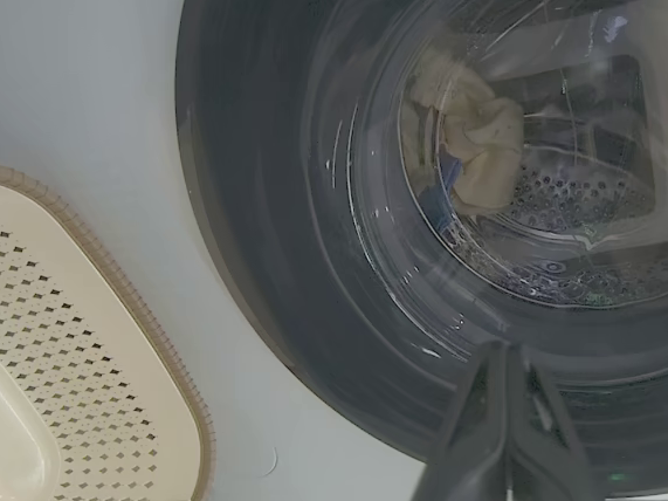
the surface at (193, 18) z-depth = 36.5 centimetres
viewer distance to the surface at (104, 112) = 43.3 centimetres
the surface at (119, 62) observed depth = 41.0 centimetres
